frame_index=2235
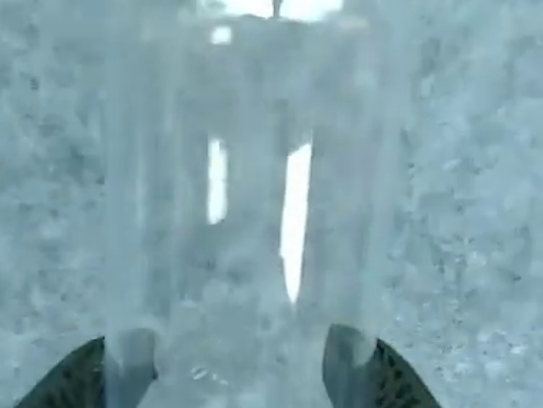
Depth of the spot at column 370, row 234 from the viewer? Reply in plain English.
148 mm or so.
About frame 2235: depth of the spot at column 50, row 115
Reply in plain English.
It's roughly 134 mm from the lens.
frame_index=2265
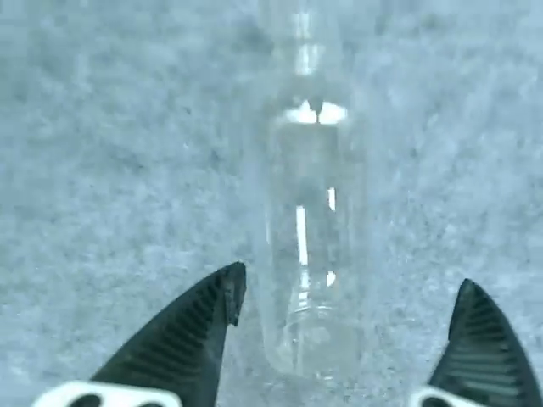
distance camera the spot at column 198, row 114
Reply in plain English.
133 mm, roughly.
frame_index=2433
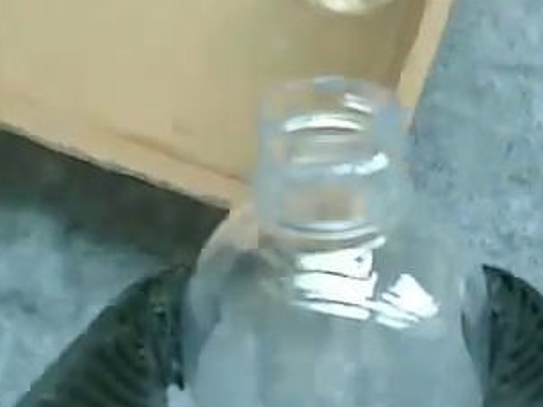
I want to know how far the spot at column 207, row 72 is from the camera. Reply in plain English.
Maybe 220 mm.
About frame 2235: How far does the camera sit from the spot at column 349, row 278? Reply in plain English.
144 mm or so.
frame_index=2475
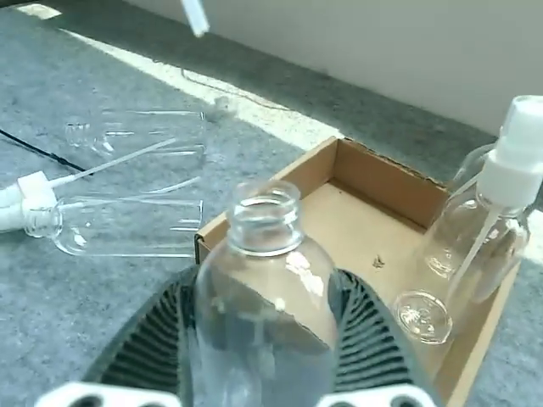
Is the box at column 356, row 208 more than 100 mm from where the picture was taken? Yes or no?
Yes
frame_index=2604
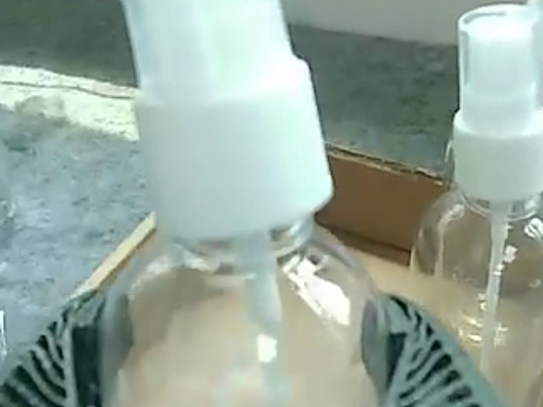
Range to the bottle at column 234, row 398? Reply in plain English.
The depth is 102 mm.
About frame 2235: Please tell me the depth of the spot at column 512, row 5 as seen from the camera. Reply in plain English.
Around 149 mm.
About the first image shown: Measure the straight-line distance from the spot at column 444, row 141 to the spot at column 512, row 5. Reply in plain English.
About 34 mm.
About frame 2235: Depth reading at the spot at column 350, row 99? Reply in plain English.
It's about 139 mm away.
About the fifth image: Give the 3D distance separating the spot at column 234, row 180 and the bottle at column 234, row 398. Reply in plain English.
Looks like 32 mm.
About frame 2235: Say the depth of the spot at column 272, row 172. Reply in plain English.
Roughly 135 mm.
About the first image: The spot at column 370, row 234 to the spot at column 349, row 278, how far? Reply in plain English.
Looks like 12 mm.
